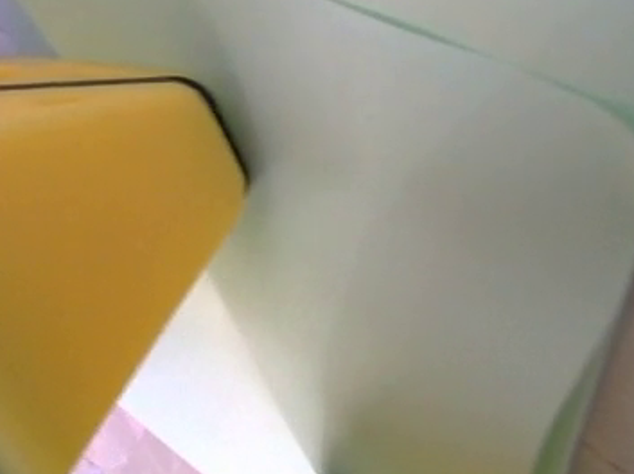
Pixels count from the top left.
(1) need distance the spot at x=169, y=343 to the spot at x=622, y=94
Measure in inches.
Solution: 3.4
(2) Compare the spot at x=266, y=279 with the spot at x=173, y=349: which one is closer to the camera?
Solution: spot at x=266, y=279
(3) Give me the depth of the spot at x=300, y=201. Measure in inches.
Solution: 3.1
(4) The spot at x=512, y=270 — depth? Measure in inches.
Solution: 2.4
